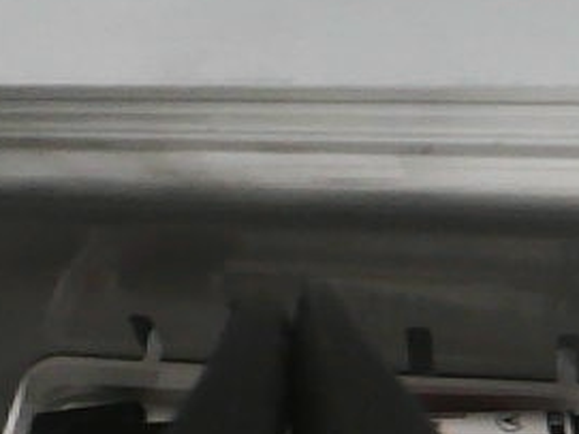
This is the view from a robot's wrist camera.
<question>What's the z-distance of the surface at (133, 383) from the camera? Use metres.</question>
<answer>0.335 m</answer>
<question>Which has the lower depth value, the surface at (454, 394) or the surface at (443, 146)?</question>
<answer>the surface at (443, 146)</answer>
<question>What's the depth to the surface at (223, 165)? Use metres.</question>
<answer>0.174 m</answer>
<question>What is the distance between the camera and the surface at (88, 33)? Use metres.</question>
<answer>0.188 m</answer>
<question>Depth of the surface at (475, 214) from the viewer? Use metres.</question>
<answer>0.170 m</answer>
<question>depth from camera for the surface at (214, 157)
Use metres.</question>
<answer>0.175 m</answer>
